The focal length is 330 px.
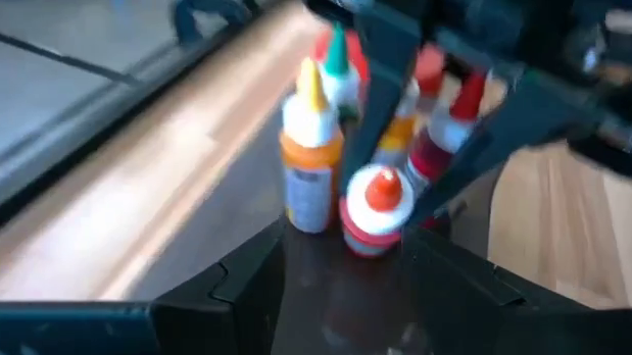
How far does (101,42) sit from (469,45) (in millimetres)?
2671

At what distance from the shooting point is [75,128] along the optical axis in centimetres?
28.1

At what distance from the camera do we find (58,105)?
5.703ft

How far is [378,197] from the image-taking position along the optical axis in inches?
5.05

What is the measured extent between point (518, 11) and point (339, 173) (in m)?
0.12

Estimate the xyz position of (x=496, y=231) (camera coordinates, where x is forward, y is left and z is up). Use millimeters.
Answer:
(246, -137, -41)

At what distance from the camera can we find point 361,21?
133mm

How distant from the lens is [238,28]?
1.388ft

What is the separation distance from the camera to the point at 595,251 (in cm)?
23.7

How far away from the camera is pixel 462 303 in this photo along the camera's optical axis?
72 millimetres

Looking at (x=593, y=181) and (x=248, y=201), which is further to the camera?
(x=593, y=181)

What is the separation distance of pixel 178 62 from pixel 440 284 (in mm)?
360

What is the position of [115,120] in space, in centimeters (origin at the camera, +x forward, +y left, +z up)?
(29.5, 17.7, 5.0)

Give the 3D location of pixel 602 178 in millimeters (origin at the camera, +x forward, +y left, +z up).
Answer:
(287, -256, -1)

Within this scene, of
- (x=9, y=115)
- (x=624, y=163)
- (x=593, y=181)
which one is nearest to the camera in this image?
(x=624, y=163)

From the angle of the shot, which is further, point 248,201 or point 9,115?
point 9,115

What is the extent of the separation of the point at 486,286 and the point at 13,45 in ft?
9.71

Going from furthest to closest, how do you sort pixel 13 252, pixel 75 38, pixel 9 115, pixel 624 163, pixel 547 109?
pixel 75 38, pixel 9 115, pixel 13 252, pixel 624 163, pixel 547 109

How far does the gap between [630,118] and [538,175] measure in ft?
0.63

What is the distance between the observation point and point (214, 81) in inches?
14.30

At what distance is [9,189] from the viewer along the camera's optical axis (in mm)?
238

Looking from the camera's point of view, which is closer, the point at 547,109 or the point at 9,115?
the point at 547,109

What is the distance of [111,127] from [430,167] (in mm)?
269
